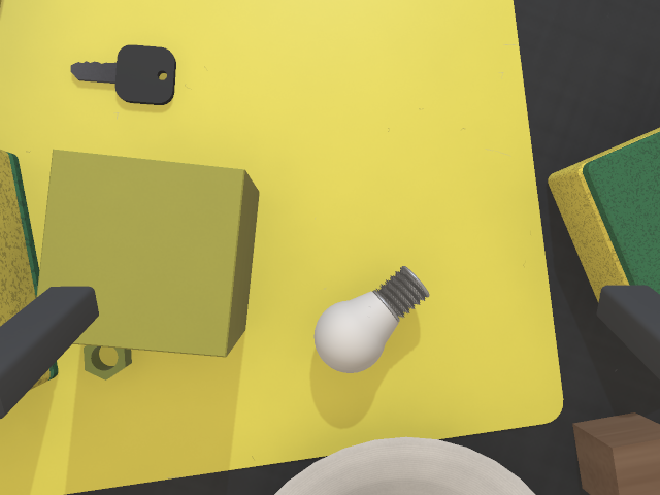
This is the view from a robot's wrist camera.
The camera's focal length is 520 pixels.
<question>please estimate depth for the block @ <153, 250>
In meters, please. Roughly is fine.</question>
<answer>0.16 m</answer>
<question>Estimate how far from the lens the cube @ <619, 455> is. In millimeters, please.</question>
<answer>200 mm</answer>
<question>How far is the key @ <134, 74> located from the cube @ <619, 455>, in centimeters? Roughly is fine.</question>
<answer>25 cm</answer>
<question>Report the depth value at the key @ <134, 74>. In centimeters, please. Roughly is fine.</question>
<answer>22 cm</answer>
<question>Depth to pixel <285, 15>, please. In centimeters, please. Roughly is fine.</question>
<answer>22 cm</answer>
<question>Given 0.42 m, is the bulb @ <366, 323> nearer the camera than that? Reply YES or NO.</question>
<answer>YES</answer>
